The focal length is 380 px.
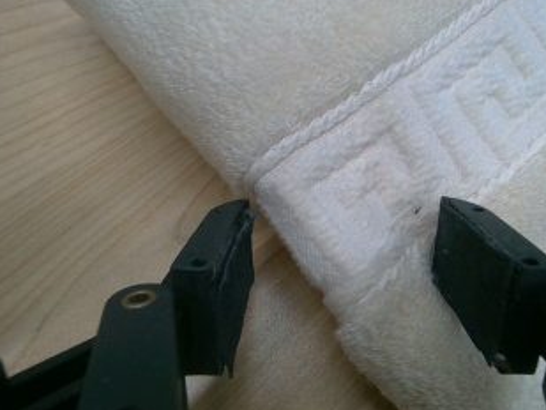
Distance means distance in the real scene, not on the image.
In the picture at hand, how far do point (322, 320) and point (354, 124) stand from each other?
57 mm

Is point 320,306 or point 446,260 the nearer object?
point 446,260

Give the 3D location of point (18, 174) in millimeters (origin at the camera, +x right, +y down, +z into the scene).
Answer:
(-83, -10, 132)

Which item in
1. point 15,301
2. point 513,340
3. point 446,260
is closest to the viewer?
point 513,340

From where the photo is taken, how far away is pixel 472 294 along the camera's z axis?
7.8cm

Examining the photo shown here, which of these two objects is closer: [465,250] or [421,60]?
[465,250]

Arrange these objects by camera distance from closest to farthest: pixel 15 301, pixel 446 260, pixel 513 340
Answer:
pixel 513 340 → pixel 446 260 → pixel 15 301

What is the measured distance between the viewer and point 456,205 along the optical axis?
0.087 metres

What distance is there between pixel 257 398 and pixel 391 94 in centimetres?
9.2

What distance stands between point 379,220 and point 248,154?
0.121ft

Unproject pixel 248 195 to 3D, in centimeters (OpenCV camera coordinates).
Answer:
(-0.6, -0.2, 10.0)

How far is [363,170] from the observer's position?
9.9 cm

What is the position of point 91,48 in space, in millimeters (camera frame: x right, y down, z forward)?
(-74, -64, 162)

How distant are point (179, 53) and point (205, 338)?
69mm

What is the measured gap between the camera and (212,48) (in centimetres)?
9.9

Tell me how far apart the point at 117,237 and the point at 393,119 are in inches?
3.56

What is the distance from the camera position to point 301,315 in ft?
0.371

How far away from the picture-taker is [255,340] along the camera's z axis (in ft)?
0.359

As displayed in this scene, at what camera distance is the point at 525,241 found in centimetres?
7.1

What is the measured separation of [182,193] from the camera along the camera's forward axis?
0.131 m

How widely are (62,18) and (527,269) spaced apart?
0.194 m

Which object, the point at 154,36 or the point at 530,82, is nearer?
the point at 154,36

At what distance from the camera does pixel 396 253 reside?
3.69 inches
